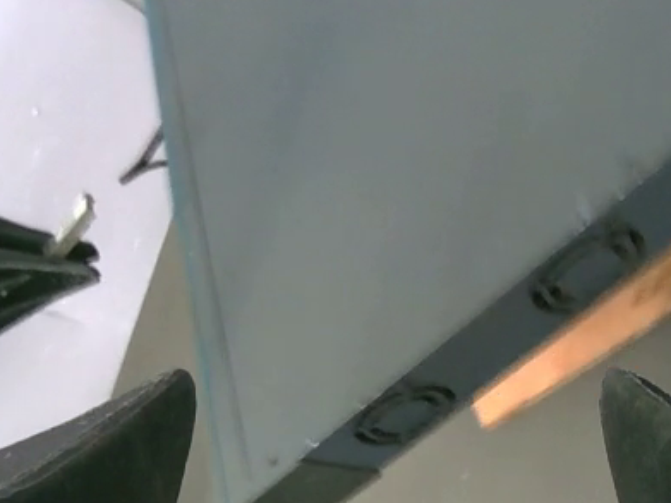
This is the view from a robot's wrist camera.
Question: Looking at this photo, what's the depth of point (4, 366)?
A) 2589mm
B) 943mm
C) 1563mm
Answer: B

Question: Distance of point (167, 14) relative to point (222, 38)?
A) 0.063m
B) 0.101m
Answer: B

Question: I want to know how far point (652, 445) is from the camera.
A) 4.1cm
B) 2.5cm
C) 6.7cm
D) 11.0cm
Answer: D

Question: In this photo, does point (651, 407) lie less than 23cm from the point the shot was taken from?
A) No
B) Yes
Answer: B

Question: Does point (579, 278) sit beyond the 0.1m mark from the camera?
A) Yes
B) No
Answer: A

